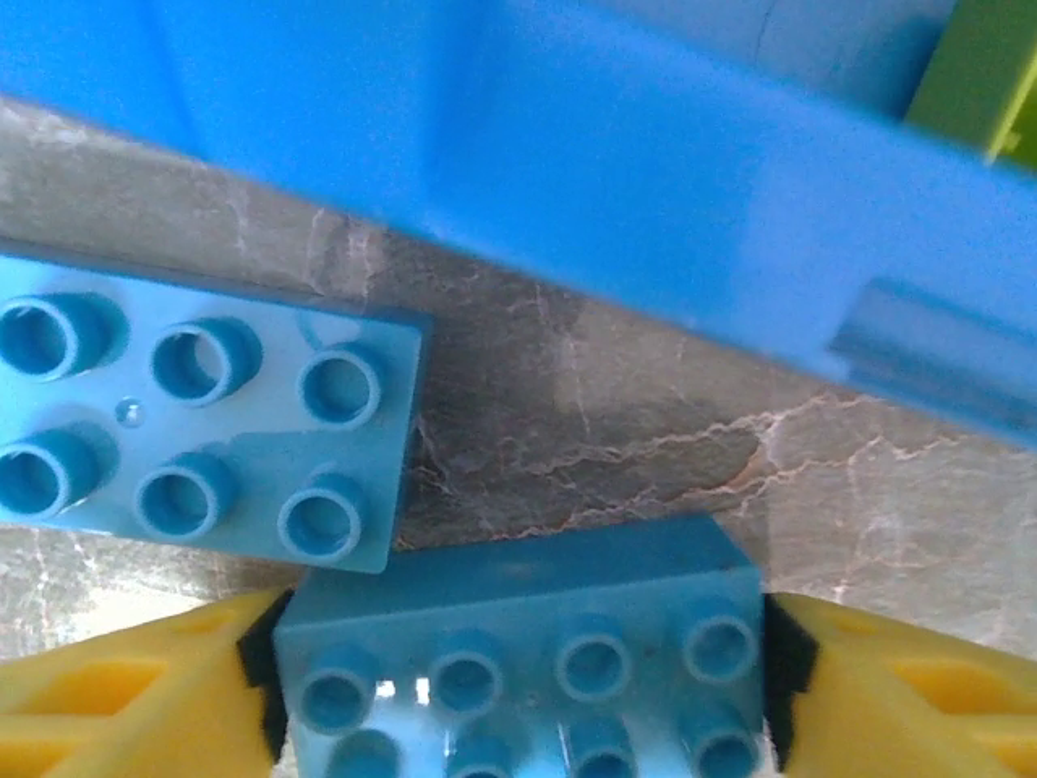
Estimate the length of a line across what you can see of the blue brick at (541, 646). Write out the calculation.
Real span ≈ 6.1 cm
Edge pixels: (276, 646), (757, 646)
Apparent span = 757 − 276 = 481 px
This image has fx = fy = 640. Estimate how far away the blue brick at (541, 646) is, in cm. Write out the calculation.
Distance = focal length × real span ÷ apparent span = 640 × 6.1 ÷ 481 = 8.1 cm
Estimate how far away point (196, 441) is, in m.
0.074
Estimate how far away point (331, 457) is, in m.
0.075
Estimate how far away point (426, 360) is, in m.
0.092
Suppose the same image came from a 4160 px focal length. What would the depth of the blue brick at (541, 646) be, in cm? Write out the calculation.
Distance = focal length × real span ÷ apparent span = 4160 × 6.1 ÷ 481 = 52.8 cm
